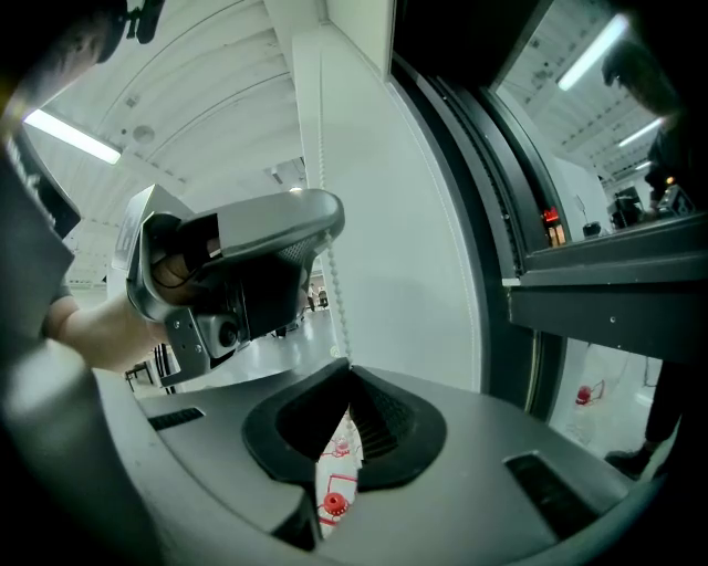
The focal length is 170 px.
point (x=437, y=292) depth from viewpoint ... 24.2cm
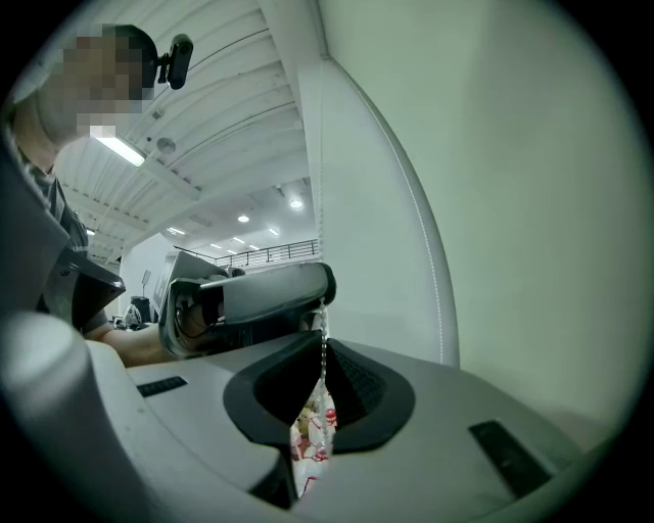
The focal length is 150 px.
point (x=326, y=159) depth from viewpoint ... 32.7cm
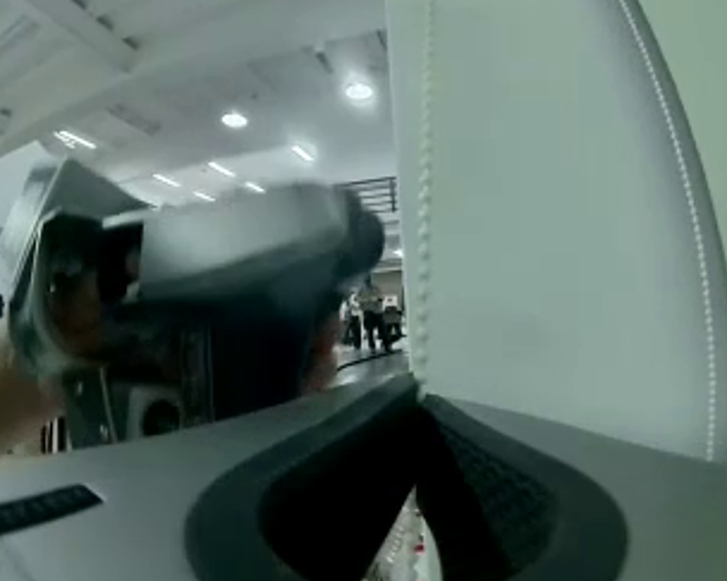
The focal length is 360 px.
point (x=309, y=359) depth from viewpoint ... 16.4cm
